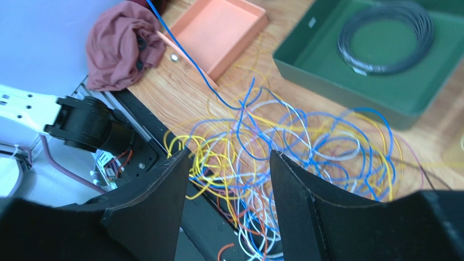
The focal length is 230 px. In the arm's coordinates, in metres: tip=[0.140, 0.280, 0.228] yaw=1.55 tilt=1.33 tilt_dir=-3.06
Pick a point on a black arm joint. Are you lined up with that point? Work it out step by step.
Black arm joint: at (87, 128)
Where the gripper would land if lowered vertically: (291, 198)
Offset right in the picture ≈ -0.285 m
Offset up in the picture ≈ 0.110 m
Picture right, in the arm's axes = (cos(yaw), sin(yaw)) = (cos(1.55), sin(1.55)) = (0.021, 1.000)
Picture up, in the arm's axes = (-sin(yaw), cos(yaw)) = (-1.000, 0.021)
Move = offset right · picture right + offset up · picture up = -0.285 · (0.021, 1.000) + 0.110 · (-1.000, 0.021) = (-0.116, -0.283) m
Goal = tip + move = (0.140, 0.280) + (-0.116, -0.283) = (0.024, -0.003) m
Length of the move = √((-0.116)² + (-0.283)²) = 0.306 m
Lined up (within 0.02 m)? 0.306 ≥ 0.02, so no
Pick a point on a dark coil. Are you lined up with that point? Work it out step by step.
Dark coil: at (387, 36)
Where the gripper would land if lowered vertically: (291, 198)
Offset right in the picture ≈ 0.169 m
Offset up in the picture ≈ 0.223 m
Picture right, in the arm's axes = (cos(yaw), sin(yaw)) = (cos(1.55), sin(1.55)) = (0.021, 1.000)
Picture up, in the arm's axes = (-sin(yaw), cos(yaw)) = (-1.000, 0.021)
Move = offset right · picture right + offset up · picture up = 0.169 · (0.021, 1.000) + 0.223 · (-1.000, 0.021) = (-0.219, 0.174) m
Goal = tip + move = (0.140, 0.280) + (-0.219, 0.174) = (-0.079, 0.454) m
Length of the move = √((-0.219)² + 0.174²) = 0.280 m
Lined up (within 0.02 m)? 0.280 ≥ 0.02, so no
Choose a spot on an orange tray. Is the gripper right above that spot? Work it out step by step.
Orange tray: at (217, 27)
Where the gripper would land if lowered vertically: (291, 198)
Offset right in the picture ≈ -0.114 m
Offset up in the picture ≈ 0.365 m
Picture right, in the arm's axes = (cos(yaw), sin(yaw)) = (cos(1.55), sin(1.55)) = (0.021, 1.000)
Picture up, in the arm's axes = (-sin(yaw), cos(yaw)) = (-1.000, 0.021)
Move = offset right · picture right + offset up · picture up = -0.114 · (0.021, 1.000) + 0.365 · (-1.000, 0.021) = (-0.367, -0.106) m
Goal = tip + move = (0.140, 0.280) + (-0.367, -0.106) = (-0.227, 0.174) m
Length of the move = √((-0.367)² + (-0.106)²) = 0.382 m
Lined up (within 0.02 m)? 0.382 ≥ 0.02, so no
